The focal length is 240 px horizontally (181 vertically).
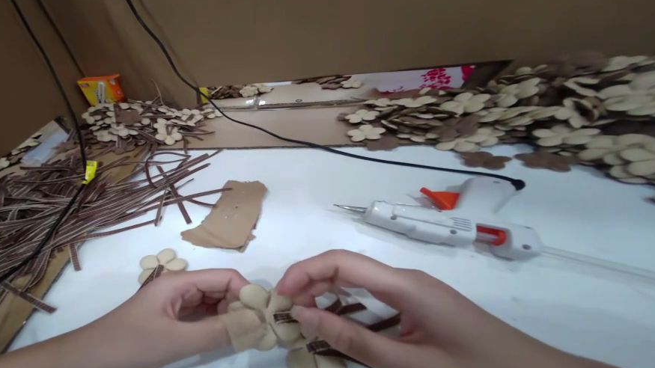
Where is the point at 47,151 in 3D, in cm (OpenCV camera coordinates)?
(-46.9, -8.9, 26.8)

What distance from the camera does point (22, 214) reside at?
154 millimetres

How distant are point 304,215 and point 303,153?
0.487ft

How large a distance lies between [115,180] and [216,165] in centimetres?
14.8

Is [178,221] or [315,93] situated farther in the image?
[315,93]

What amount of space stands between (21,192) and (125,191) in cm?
13.4

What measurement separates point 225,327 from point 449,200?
0.844 ft

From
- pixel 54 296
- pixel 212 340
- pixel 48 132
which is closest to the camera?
pixel 212 340

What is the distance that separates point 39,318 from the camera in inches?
4.17

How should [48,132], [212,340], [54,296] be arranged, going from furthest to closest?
[48,132]
[54,296]
[212,340]

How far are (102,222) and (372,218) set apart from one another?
0.936ft

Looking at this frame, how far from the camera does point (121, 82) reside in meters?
0.374

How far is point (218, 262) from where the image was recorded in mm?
195

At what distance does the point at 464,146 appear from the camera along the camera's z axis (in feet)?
1.359

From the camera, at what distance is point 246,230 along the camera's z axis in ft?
0.746

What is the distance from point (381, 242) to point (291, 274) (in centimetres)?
14.2

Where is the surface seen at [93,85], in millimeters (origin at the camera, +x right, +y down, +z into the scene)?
(-407, -257, 329)

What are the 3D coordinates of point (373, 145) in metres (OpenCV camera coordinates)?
(0.056, -0.070, 0.401)

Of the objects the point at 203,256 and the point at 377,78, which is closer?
the point at 203,256

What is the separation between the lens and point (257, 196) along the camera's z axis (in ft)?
0.899

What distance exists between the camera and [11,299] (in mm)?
102

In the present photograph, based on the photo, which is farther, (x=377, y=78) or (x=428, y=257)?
(x=377, y=78)

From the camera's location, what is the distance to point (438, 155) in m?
0.403
